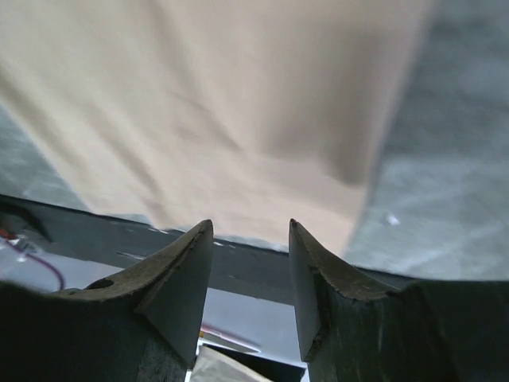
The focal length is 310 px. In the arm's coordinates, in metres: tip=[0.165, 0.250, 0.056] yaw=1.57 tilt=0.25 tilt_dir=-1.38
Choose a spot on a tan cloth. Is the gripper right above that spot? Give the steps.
Tan cloth: at (237, 113)
Going straight down, the gripper lands at: (271, 160)
Error right in the picture ~ -0.017 m
Error up in the picture ~ 0.030 m
Picture right, in the arm's axes = (cos(yaw), sin(yaw)) = (cos(1.57), sin(1.57)) = (0.001, 1.000)
Picture up, in the arm's axes = (-sin(yaw), cos(yaw)) = (-1.000, 0.001)
Move = error right * picture right + error up * picture up = -0.017 * (0.001, 1.000) + 0.030 * (-1.000, 0.001) = (-0.030, -0.017) m
New position = tip + move = (0.165, 0.250) + (-0.030, -0.017) = (0.135, 0.233) m
Distance to move = sqrt((-0.030)**2 + (-0.017)**2) = 0.034 m
Lined up (within 0.02 m)? 0.034 >= 0.02, so no
